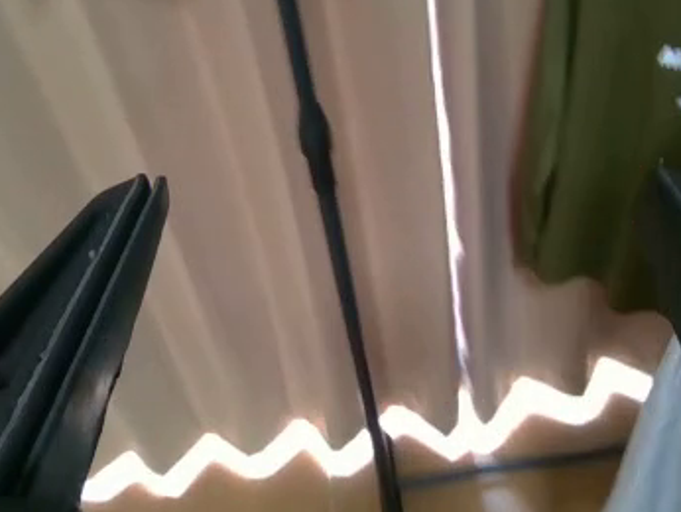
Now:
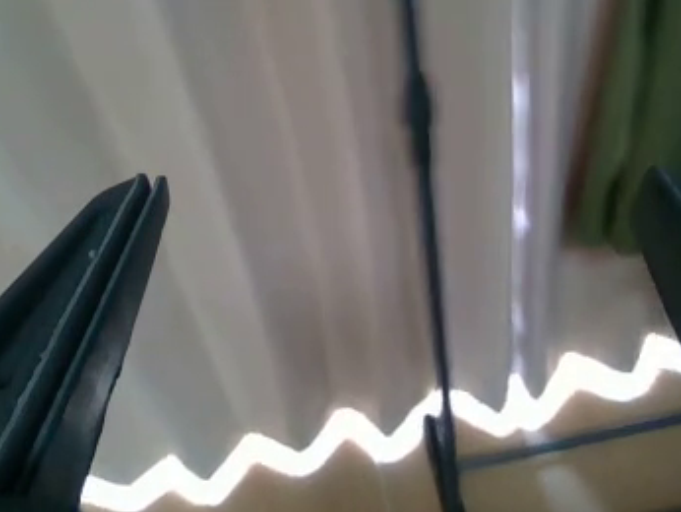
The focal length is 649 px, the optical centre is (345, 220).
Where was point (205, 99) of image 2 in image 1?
[149, 120]
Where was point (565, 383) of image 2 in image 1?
[518, 406]
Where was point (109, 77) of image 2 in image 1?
[62, 97]
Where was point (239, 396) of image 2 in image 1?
[198, 398]
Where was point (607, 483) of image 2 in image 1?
[547, 508]
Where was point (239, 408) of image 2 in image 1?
[198, 414]
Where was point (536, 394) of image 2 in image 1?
[486, 418]
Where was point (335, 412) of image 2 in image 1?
[291, 422]
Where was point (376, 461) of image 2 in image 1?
[329, 474]
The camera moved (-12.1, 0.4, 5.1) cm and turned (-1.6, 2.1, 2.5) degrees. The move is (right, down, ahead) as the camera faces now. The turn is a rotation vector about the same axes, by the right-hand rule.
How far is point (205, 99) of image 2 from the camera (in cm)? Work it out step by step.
Match in image 1: (149, 120)
Lens distortion: small
Corrected for the turn = (149, 120) rotated by (1.6, -2.1, -2.5) degrees = (117, 109)
Disparity in x = 117 - 205 = -88 px
Pixels from centre = 117 - 345 = -228 px
Depth = (focal length · move right - pixels from centre · move ahead) / disparity = (649 · (-12.1) - (-228) · 5.1) / (-88) = (-7852.9 - (-1162.8)) / (-88) = -6690.1 / (-88) = 76.0 cm
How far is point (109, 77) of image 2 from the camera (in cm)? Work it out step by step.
Match in image 1: (62, 97)
Lens distortion: small
Corrected for the turn = (62, 97) rotated by (1.6, -2.1, -2.5) degrees = (26, 89)
Disparity in x = 26 - 109 = -83 px
Pixels from centre = 26 - 345 = -319 px
Depth = (focal length · move right - pixels from centre · move ahead) / disparity = (649 · (-12.1) - (-319) · 5.1) / (-83) = (-7852.9 - (-1626.9)) / (-83) = -6226 / (-83) = 75.0 cm
